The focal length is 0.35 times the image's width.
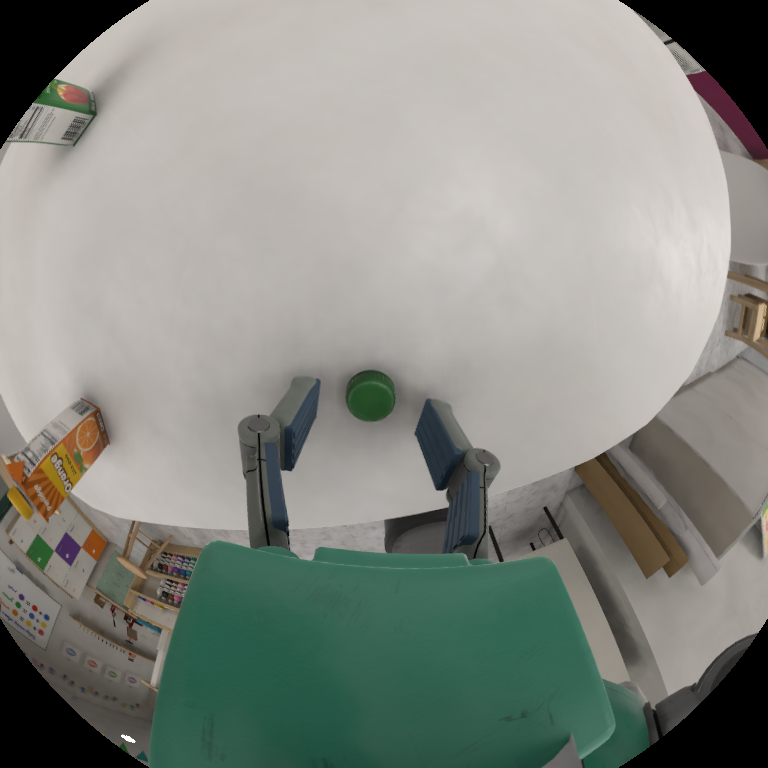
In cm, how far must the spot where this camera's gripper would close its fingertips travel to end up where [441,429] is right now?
3.4

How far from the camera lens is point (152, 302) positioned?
114 millimetres

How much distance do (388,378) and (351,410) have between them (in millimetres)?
26

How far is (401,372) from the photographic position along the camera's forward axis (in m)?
0.14

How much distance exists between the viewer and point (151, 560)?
1.20 metres

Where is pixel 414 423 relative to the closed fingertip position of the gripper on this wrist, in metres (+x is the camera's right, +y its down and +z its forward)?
(0.024, 0.007, 0.033)

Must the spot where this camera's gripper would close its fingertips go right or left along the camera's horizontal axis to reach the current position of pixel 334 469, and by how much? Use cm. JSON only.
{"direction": "left", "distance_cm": 2.7}

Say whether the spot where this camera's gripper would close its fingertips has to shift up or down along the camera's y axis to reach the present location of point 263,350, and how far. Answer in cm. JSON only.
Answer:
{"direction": "up", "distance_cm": 3.4}

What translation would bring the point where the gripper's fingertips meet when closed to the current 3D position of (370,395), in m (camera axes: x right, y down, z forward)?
(0.000, -0.011, 0.011)

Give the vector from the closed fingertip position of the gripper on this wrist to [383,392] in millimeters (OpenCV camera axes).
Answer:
(6, -12, 10)

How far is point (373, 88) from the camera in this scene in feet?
0.24

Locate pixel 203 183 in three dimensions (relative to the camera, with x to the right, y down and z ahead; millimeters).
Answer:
(-92, -102, 89)

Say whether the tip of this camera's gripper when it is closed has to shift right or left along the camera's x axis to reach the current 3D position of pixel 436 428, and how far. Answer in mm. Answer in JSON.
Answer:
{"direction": "right", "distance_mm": 29}

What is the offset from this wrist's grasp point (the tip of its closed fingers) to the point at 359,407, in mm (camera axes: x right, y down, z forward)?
(-6, -4, 14)

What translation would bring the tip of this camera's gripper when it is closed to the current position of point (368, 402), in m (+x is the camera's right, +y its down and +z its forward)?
(-0.002, -0.007, 0.013)

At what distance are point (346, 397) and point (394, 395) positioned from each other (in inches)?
0.97

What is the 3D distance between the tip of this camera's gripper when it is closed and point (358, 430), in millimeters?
36

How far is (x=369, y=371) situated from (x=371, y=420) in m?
0.03

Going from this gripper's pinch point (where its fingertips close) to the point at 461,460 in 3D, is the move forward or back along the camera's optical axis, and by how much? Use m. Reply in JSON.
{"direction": "back", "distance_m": 0.025}

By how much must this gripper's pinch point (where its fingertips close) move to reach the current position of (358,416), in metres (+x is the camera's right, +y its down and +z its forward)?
(-0.007, 0.001, 0.016)
